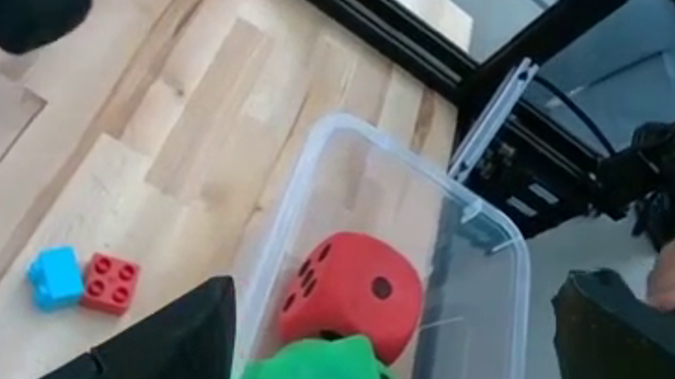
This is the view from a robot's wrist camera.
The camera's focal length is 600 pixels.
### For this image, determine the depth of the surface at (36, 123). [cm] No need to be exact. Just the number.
43

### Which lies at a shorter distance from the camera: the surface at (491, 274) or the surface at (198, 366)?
surface at (198, 366)

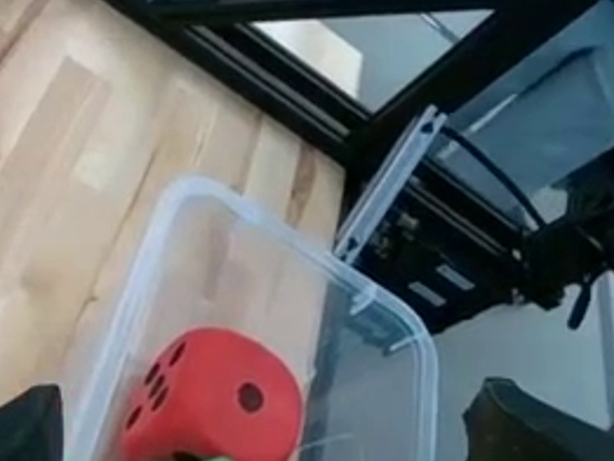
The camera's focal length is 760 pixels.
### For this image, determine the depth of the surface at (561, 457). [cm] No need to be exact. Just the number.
8

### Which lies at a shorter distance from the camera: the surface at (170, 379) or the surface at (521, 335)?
surface at (170, 379)

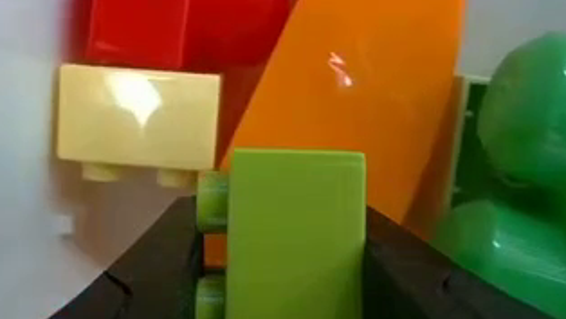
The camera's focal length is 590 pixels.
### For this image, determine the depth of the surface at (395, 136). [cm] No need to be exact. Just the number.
12

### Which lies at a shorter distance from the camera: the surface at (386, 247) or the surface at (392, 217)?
surface at (386, 247)

